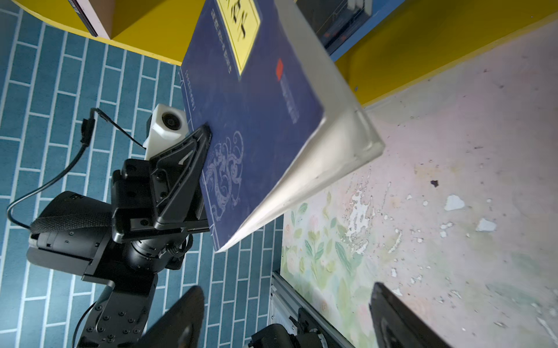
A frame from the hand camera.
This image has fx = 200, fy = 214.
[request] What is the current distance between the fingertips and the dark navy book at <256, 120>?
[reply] It's 8.1 cm.
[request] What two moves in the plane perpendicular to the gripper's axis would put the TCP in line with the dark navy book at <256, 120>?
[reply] It's 1.4 cm to the left and 6.8 cm up.
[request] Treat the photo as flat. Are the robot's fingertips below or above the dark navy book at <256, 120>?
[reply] In the photo, the robot's fingertips are below the dark navy book at <256, 120>.
